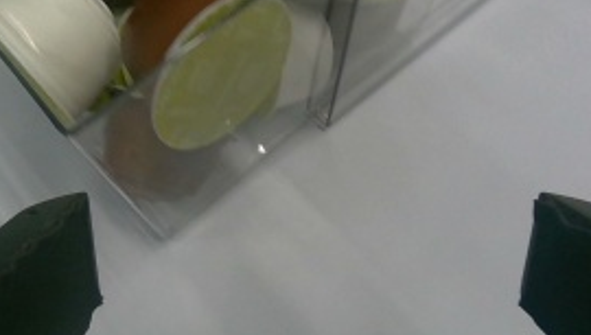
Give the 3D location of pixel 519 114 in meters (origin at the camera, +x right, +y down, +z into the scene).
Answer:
(0.106, -0.025, 0.233)

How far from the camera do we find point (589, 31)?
0.849 ft

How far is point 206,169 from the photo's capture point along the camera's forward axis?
0.185m

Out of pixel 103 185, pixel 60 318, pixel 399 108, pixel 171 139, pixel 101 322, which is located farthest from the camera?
pixel 399 108

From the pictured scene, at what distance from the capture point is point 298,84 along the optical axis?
18.3 cm

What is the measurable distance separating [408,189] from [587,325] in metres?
0.133

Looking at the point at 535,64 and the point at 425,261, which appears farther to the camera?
the point at 535,64

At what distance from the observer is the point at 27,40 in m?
0.134

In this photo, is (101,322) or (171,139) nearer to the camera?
(171,139)

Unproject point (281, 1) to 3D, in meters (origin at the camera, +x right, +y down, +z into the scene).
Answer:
(-0.004, -0.045, 0.129)

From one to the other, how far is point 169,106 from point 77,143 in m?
0.028

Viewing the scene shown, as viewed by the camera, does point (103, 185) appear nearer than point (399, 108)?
Yes

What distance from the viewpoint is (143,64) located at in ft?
0.417

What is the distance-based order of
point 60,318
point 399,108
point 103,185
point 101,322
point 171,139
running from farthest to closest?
point 399,108
point 103,185
point 101,322
point 171,139
point 60,318

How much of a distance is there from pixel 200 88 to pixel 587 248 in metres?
0.097

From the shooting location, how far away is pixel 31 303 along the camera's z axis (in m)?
0.068

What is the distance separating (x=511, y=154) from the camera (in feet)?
0.731

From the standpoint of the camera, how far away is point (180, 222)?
0.645 feet

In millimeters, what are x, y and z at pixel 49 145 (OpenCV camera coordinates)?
(-113, -10, 211)

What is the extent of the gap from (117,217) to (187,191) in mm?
35

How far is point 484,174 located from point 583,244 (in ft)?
0.470

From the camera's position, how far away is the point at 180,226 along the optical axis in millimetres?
196

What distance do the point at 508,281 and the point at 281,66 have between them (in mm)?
126
